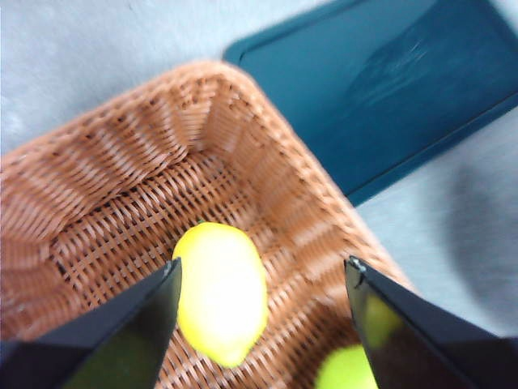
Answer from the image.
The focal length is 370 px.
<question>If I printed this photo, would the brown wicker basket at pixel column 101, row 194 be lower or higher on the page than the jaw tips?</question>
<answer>In the photo, the brown wicker basket at pixel column 101, row 194 appears higher than the jaw tips.</answer>
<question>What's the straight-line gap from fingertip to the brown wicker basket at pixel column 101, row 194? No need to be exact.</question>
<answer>Measured at the fingertips, my distance to the brown wicker basket at pixel column 101, row 194 is 17 centimeters.</answer>
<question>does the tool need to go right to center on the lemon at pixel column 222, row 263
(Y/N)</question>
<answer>N</answer>
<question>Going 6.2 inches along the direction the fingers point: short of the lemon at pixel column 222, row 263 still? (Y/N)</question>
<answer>N</answer>
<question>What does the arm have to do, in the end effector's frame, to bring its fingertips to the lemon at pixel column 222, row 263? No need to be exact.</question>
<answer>In the end effector's own frame, reaching the lemon at pixel column 222, row 263 takes a move of 2 centimeters left, 4 centimeters down and 7 centimeters forward.</answer>
